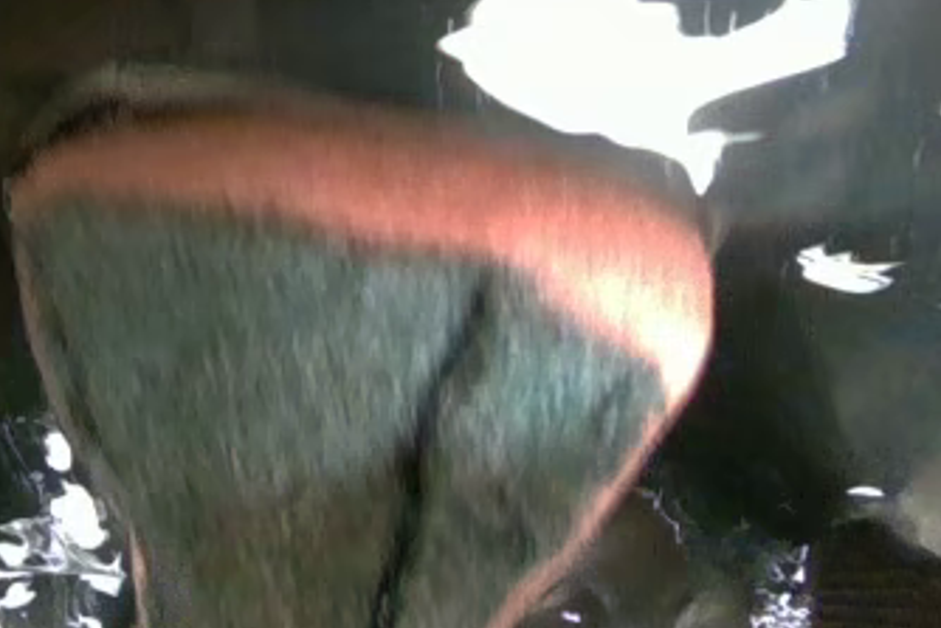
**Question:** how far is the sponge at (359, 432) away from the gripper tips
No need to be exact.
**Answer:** 2cm

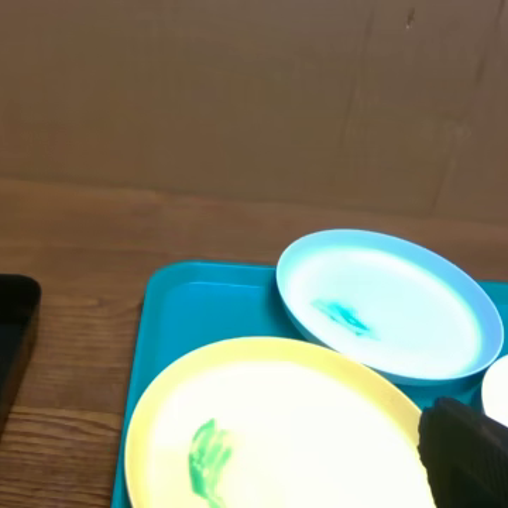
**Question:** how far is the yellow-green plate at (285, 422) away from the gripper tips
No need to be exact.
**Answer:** 22cm

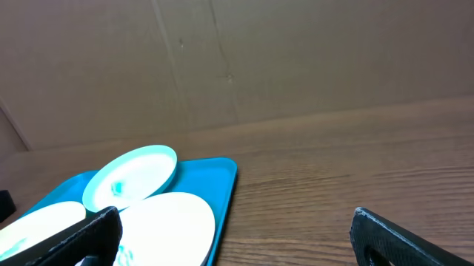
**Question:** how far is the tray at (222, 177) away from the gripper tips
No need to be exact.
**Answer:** 35cm

